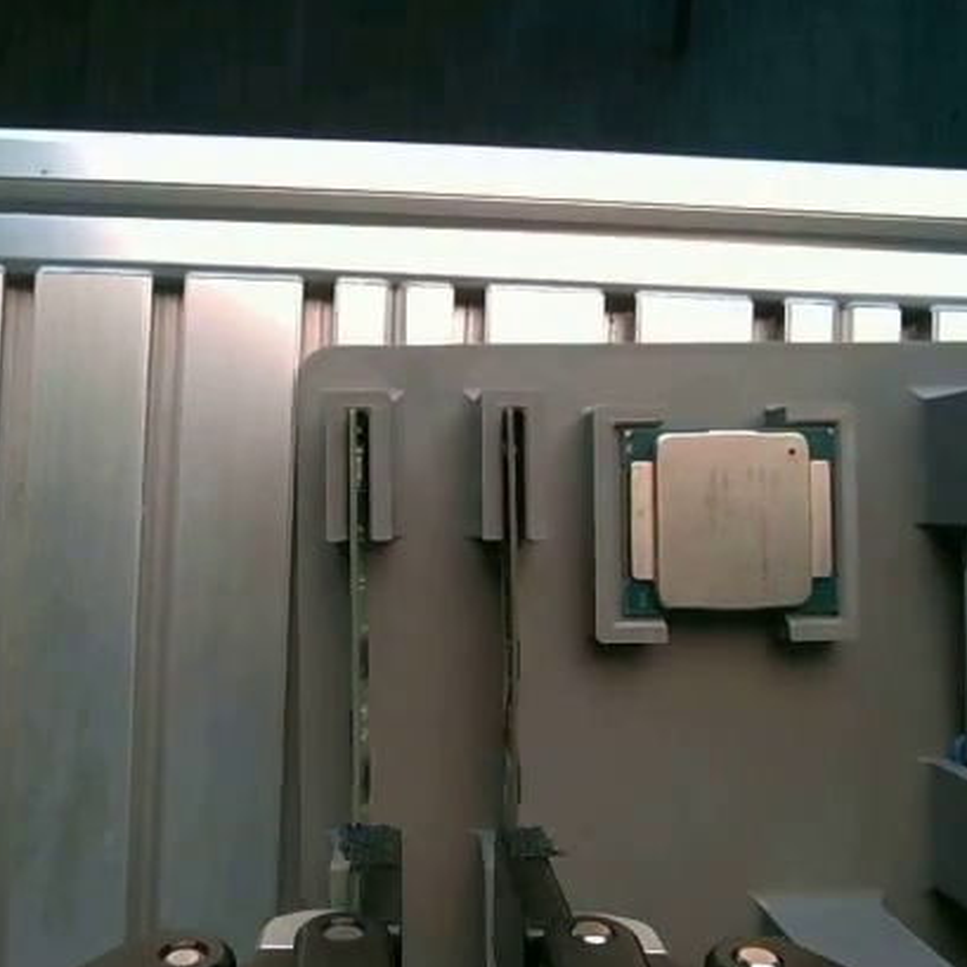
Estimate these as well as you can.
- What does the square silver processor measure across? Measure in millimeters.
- 37 mm
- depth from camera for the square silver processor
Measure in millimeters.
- 224 mm
